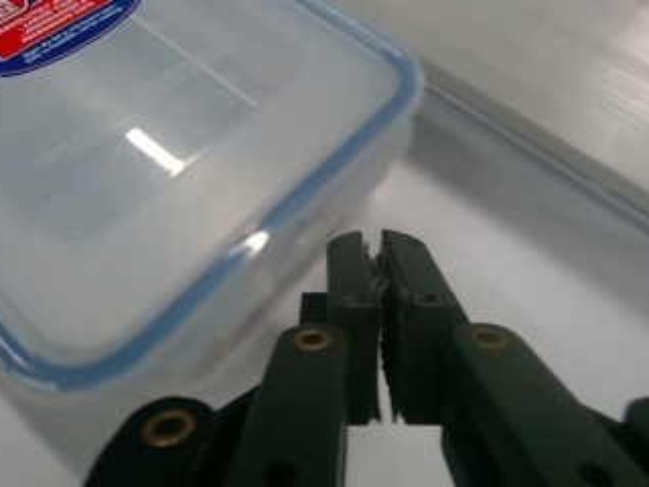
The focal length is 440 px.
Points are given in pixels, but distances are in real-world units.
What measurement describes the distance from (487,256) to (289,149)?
0.09 m

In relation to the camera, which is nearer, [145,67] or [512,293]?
[512,293]

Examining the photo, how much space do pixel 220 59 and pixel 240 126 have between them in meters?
0.04

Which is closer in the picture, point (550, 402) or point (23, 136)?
point (550, 402)

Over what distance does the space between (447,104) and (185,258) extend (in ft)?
0.44

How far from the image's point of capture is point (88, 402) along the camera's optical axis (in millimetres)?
142

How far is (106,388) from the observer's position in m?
0.14

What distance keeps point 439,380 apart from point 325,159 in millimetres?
127

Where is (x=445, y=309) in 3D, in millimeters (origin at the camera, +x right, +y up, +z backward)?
(21, -11, -76)

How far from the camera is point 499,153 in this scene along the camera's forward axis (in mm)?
192

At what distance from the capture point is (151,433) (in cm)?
5.5

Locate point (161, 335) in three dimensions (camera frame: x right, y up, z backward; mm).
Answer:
(-53, -30, -143)

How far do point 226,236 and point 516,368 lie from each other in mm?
127

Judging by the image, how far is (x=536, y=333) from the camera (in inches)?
6.15

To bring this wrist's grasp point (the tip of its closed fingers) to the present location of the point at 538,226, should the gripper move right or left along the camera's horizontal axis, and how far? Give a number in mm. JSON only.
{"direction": "right", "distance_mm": 76}

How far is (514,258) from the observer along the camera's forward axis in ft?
0.56

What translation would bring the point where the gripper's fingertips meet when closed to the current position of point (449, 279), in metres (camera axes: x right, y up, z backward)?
(0.036, -0.005, -0.053)

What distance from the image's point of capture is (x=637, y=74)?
7.88 inches

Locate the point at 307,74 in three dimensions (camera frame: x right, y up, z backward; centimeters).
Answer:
(-0.8, 8.0, -20.7)

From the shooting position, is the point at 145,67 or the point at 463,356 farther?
the point at 145,67

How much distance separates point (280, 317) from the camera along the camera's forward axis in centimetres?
15.6

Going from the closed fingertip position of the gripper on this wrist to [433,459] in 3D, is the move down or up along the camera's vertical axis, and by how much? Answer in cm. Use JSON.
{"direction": "down", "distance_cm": 5.9}

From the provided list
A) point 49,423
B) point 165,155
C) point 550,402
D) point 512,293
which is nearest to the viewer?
point 550,402

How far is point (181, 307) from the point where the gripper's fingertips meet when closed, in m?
0.07

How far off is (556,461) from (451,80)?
0.588ft

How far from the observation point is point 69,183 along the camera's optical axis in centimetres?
17.6

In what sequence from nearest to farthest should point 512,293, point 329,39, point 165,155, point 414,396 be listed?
point 414,396
point 512,293
point 165,155
point 329,39
